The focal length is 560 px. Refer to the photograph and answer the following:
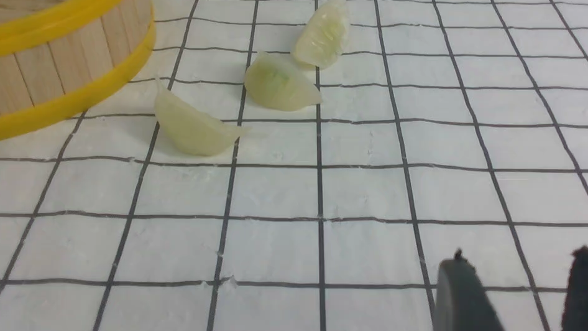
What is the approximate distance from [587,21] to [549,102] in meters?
0.128

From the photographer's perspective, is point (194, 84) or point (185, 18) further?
point (185, 18)

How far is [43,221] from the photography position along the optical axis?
290mm

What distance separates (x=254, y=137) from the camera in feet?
1.112

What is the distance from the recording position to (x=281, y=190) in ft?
1.004

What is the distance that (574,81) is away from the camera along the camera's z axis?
0.384 meters

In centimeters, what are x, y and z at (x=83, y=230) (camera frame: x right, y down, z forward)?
(-10.5, 3.3, 28.5)

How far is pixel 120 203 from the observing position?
0.299 meters

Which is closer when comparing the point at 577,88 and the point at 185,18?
the point at 577,88

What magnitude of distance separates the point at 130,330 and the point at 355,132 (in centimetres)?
17.1

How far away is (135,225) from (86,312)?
5.2 centimetres

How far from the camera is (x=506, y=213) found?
0.962ft

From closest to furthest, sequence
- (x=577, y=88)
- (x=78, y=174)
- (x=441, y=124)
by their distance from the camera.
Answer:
(x=78, y=174) → (x=441, y=124) → (x=577, y=88)

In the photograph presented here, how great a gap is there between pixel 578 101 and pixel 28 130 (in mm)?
346

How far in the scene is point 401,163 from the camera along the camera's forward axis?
32.2 cm

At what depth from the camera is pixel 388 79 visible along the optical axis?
385mm

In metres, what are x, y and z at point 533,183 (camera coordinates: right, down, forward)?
(0.132, 0.010, 0.310)

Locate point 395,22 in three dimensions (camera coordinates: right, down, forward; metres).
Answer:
(0.080, -0.113, 0.445)

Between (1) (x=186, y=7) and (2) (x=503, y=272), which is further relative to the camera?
(1) (x=186, y=7)

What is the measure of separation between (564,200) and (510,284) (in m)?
0.070

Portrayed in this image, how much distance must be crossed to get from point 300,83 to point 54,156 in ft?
0.499

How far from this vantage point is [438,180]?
31.2cm

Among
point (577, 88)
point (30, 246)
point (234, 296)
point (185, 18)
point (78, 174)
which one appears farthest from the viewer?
point (185, 18)
